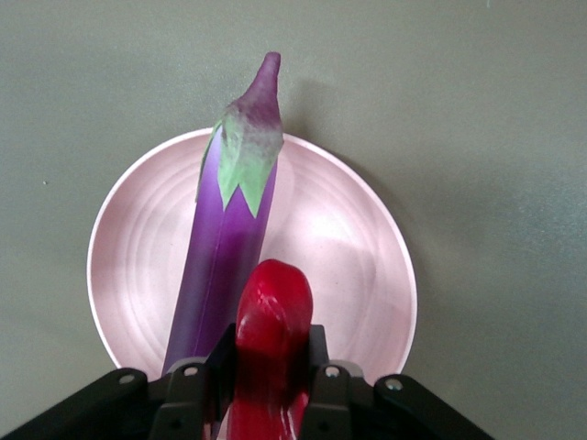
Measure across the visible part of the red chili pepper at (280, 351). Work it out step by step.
Real size: about 2.7 cm
Endpoints: (237, 348), (306, 354)
Size in pixels = sqrt((306 - 237)^2 + (354 - 348)^2) = 69 px
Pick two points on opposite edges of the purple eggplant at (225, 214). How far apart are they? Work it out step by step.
Real size: about 3.4 cm
Endpoints: (195, 208), (266, 222)
Size in pixels = sqrt((266 - 195)^2 + (222 - 208)^2) = 72 px
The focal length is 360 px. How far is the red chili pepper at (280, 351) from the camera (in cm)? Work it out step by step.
Depth = focal length * real size / size in pixels = 360 * 2.7 / 69 = 14.1 cm
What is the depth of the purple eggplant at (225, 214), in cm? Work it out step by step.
Depth = focal length * real size / size in pixels = 360 * 3.4 / 72 = 17.0 cm
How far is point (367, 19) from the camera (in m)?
0.189
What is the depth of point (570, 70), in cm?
17.8
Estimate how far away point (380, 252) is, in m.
0.197
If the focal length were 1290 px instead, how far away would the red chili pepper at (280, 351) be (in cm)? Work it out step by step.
Depth = focal length * real size / size in pixels = 1290 * 2.7 / 69 = 50.5 cm
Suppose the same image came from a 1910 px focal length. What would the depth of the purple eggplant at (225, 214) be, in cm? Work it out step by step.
Depth = focal length * real size / size in pixels = 1910 * 3.4 / 72 = 90.2 cm
